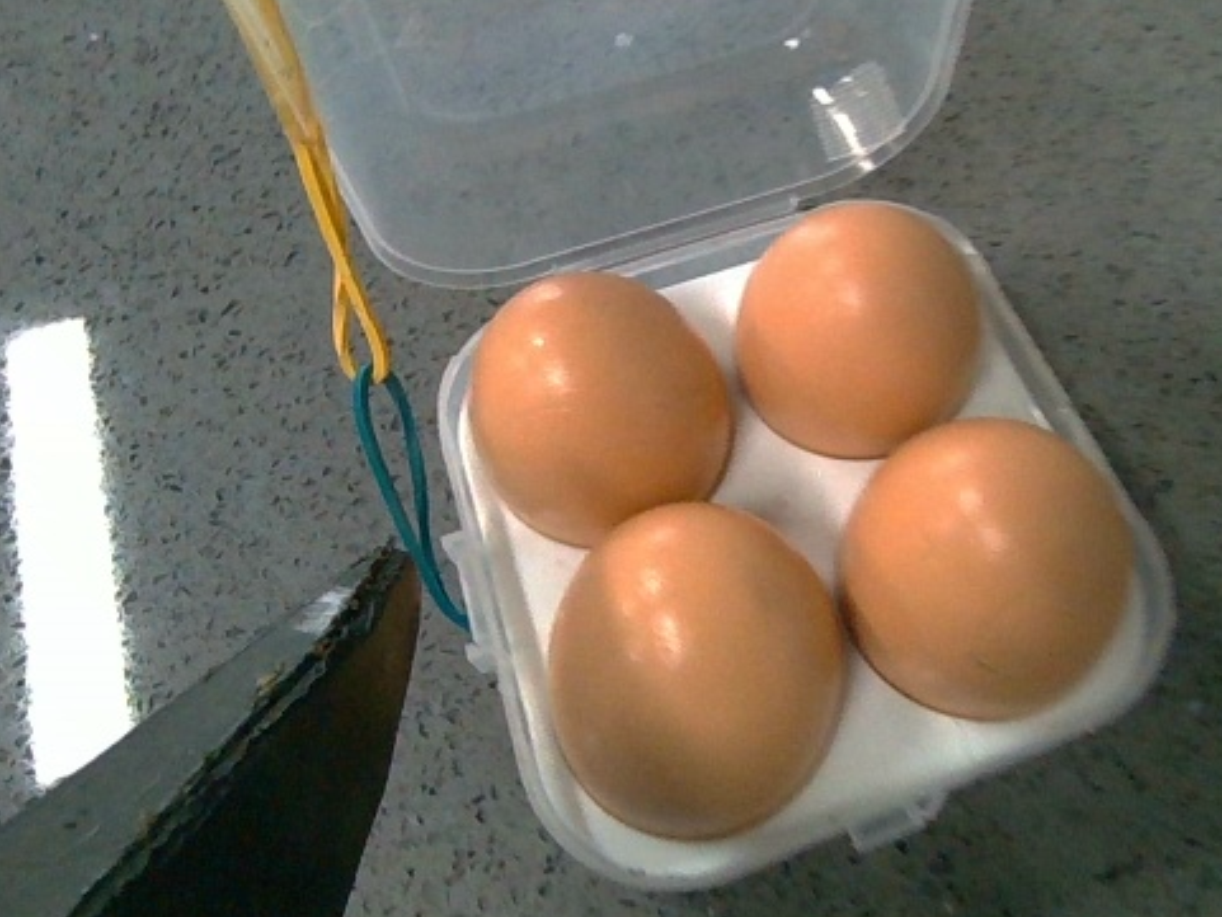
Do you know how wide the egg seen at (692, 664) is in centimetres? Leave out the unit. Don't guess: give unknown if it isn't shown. 4.2
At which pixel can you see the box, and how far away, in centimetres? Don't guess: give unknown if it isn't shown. (758, 839), 13.8 cm
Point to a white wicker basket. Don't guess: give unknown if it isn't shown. unknown
